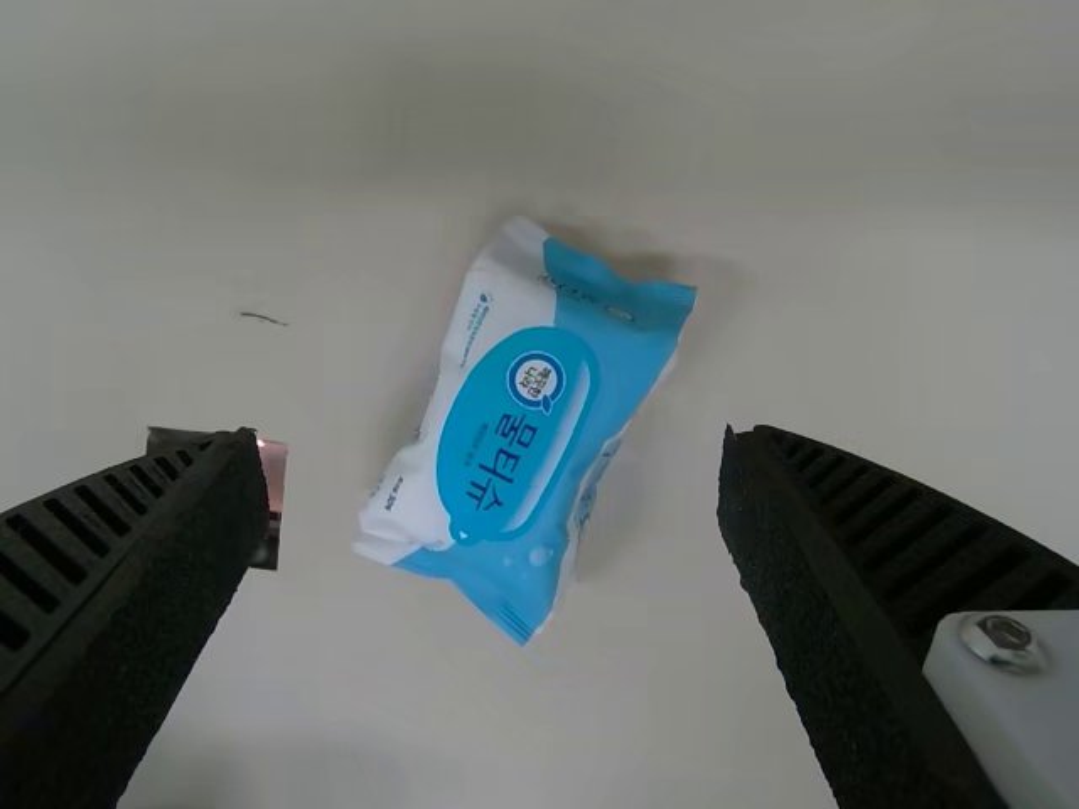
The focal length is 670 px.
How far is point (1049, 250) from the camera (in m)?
0.256
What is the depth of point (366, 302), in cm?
28.9
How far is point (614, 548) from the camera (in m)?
0.280
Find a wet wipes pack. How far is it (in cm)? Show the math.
Position in the image: (557, 346)
Endpoints: (443, 577), (598, 261)
Size in pixels = sqrt((598 - 443)^2 + (577 - 261)^2) = 352 px
Physical size ≈ 13.4 cm
Depth = focal length * physical size / size in pixels = 670 * 13.4 / 352 = 25.5 cm
